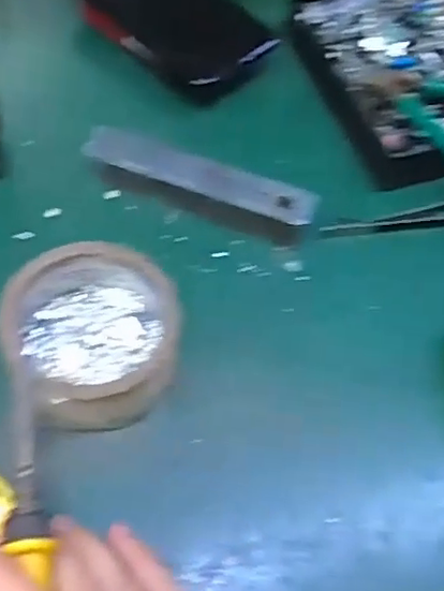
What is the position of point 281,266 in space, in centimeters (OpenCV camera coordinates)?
(3.5, -1.7, 39.4)

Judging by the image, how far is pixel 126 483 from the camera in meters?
0.347

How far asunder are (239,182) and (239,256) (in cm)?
4.4

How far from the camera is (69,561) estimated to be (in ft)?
0.864

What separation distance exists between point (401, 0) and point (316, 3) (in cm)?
6.9

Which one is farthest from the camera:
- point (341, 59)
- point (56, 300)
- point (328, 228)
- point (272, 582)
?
point (341, 59)

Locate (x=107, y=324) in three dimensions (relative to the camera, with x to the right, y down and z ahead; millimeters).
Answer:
(-61, 15, 350)

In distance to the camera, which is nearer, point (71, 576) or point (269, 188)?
point (71, 576)

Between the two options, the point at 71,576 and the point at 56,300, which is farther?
the point at 56,300

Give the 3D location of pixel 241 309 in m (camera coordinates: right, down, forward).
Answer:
(0.011, 0.008, 0.383)

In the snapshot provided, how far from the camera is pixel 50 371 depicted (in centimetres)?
34.0

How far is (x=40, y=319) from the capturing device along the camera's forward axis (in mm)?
353

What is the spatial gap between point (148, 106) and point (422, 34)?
0.638ft

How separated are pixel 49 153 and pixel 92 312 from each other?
4.86 inches

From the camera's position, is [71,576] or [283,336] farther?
[283,336]

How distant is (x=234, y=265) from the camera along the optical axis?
0.392 meters

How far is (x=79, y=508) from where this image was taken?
336mm

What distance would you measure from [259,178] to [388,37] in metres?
0.162

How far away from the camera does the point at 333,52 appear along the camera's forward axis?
46.3 centimetres

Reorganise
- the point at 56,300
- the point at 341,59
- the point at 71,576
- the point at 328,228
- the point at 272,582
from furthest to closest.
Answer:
1. the point at 341,59
2. the point at 328,228
3. the point at 56,300
4. the point at 272,582
5. the point at 71,576

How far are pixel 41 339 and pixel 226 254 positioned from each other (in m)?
0.119

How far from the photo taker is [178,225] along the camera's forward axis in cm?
40.2

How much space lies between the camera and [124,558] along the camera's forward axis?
0.930 feet
